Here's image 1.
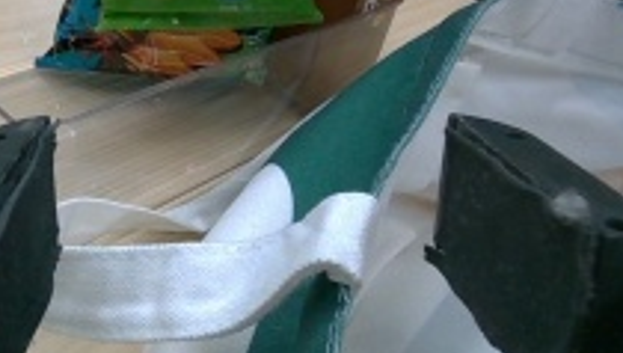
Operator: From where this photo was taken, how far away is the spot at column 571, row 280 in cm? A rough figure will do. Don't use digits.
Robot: eight centimetres
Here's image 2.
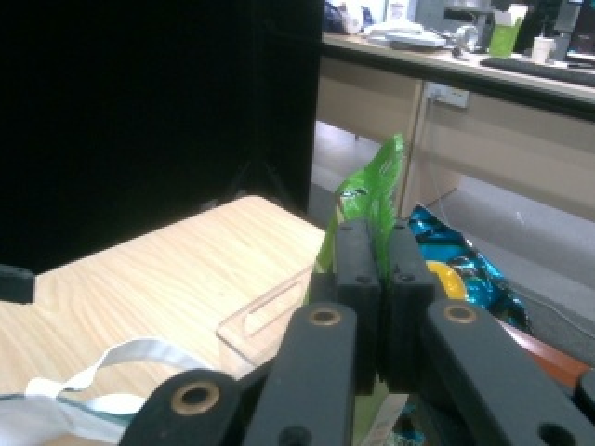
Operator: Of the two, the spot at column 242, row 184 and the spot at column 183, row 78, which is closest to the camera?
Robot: the spot at column 183, row 78
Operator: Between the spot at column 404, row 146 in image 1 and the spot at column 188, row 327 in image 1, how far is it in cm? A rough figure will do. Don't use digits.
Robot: seven centimetres
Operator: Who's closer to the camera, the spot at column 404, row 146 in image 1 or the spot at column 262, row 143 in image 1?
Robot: the spot at column 404, row 146 in image 1
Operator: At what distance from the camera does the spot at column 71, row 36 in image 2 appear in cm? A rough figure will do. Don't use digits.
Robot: one hundred twelve centimetres
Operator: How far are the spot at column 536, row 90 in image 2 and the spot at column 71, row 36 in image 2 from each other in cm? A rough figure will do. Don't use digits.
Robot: one hundred twenty centimetres
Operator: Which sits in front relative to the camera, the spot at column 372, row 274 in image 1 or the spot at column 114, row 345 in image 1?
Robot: the spot at column 114, row 345 in image 1
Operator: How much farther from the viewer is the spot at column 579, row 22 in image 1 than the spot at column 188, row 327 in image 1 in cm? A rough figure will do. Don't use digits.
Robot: eleven centimetres
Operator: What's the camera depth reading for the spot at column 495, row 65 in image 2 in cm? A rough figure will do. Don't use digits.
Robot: one hundred forty-one centimetres
